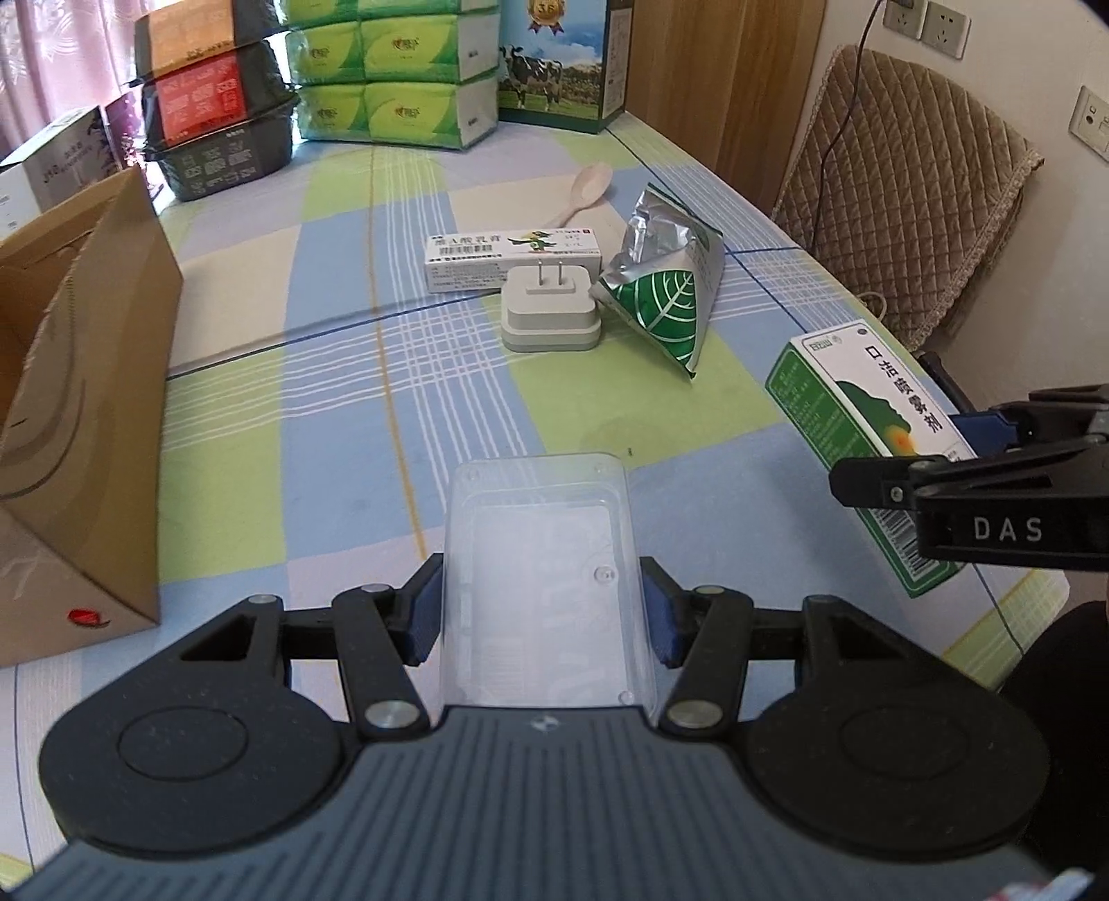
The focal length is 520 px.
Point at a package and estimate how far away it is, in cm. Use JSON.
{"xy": [563, 64], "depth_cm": 49.1}
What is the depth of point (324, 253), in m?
0.390
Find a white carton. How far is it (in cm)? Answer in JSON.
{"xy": [456, 260], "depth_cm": 33.7}
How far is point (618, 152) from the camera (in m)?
0.523
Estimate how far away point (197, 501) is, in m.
0.245
